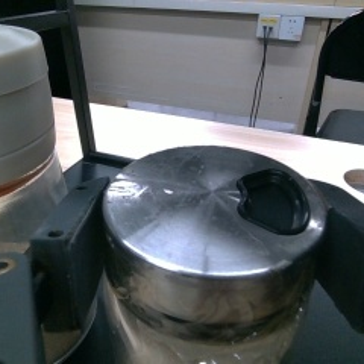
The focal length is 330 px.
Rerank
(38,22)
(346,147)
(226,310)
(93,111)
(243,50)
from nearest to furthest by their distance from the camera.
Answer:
(226,310), (38,22), (346,147), (93,111), (243,50)

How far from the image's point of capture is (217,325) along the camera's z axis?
6.6cm

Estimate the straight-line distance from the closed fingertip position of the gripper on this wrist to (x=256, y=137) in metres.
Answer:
0.317

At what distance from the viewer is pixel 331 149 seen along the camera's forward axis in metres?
0.383

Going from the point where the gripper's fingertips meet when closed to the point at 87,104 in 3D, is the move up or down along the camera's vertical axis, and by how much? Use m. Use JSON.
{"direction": "up", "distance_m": 0.081}

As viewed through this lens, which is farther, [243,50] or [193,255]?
[243,50]

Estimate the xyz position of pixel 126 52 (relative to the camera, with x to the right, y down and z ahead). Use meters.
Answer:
(-0.278, -0.652, 1.651)

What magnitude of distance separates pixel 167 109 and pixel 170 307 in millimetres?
1698

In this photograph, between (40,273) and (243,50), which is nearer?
(40,273)

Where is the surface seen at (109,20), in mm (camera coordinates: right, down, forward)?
(-352, -790, 1602)

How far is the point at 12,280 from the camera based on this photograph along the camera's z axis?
0.199 feet

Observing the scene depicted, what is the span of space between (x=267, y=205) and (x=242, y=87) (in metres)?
1.534

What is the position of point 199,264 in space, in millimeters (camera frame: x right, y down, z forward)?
(3, 16, 63)

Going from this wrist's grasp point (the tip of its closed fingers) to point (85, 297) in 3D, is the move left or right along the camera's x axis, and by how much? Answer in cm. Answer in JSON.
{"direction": "left", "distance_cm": 2.9}

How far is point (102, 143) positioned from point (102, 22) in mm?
1472

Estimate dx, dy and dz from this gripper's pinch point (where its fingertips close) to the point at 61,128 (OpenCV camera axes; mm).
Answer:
(-174, -84, 341)

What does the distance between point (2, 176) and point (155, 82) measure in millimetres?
1656

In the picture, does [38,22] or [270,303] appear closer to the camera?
[270,303]

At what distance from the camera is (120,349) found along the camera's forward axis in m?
0.089

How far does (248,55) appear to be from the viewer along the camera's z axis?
145.1 centimetres

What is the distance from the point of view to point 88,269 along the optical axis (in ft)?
0.256

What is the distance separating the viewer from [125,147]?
0.377 m

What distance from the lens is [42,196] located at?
0.114 m

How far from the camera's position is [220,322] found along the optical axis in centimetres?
6.6

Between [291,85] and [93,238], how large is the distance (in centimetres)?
151.9

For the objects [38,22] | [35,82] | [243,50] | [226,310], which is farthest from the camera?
[243,50]

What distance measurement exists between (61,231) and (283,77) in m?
1.525
